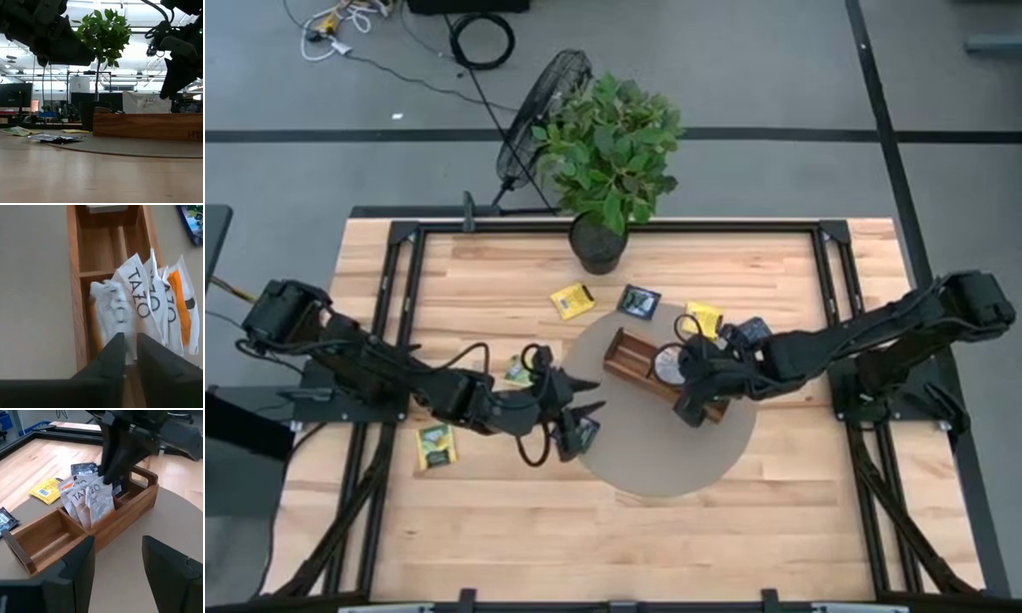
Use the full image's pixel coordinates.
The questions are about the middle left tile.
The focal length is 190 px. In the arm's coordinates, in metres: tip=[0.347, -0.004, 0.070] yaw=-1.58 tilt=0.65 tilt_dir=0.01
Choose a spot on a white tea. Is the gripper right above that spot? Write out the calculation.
White tea: pixel (148, 301)
Where the gripper would land: (126, 350)
Offset right in the image: about 0.011 m
Offset up in the image: about 0.024 m
Image right, in the arm's axes = (cos(yaw), sin(yaw)) = (cos(-1.58), sin(-1.58)) = (-0.009, -1.000)
Image up, in the arm's axes = (-sin(yaw), cos(yaw)) = (1.000, -0.009)
Move = offset right * image right + offset up * image up = 0.011 * (-0.009, -1.000) + 0.024 * (1.000, -0.009) = (0.024, -0.011) m
Target = tip + move = (0.347, -0.004) + (0.024, -0.011) = (0.371, -0.015) m
Length of the move = sqrt(0.024^2 + (-0.011)^2) = 0.026 m
Lined up (within 0.02 m)? 0.026 >= 0.02, so no
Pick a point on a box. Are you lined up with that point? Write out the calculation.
Box: pixel (76, 290)
Where the gripper would land: (126, 350)
Offset right in the image: about -0.041 m
Offset up in the image: about 0.044 m
Image right, in the arm's axes = (cos(yaw), sin(yaw)) = (cos(-1.58), sin(-1.58)) = (-0.009, -1.000)
Image up, in the arm's axes = (-sin(yaw), cos(yaw)) = (1.000, -0.009)
Move = offset right * image right + offset up * image up = -0.041 * (-0.009, -1.000) + 0.044 * (1.000, -0.009) = (0.044, 0.041) m
Target = tip + move = (0.347, -0.004) + (0.044, 0.041) = (0.391, 0.037) m
Length of the move = sqrt(0.044^2 + 0.041^2) = 0.060 m
Lined up (within 0.02 m)? 0.060 >= 0.02, so no
